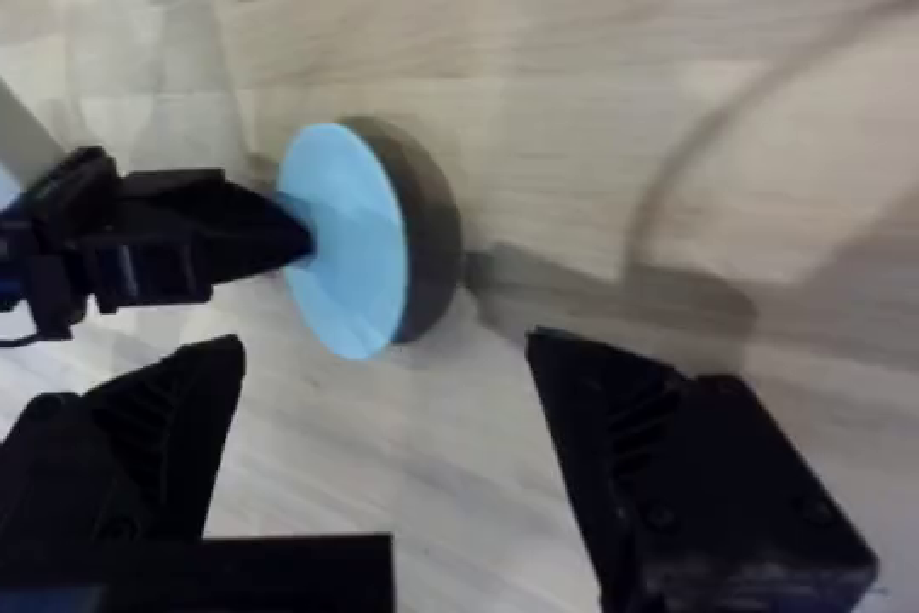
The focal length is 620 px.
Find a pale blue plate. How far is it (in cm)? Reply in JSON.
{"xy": [334, 188], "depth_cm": 30.0}
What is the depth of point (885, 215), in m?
0.18
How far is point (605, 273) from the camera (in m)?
0.24
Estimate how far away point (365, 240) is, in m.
0.29
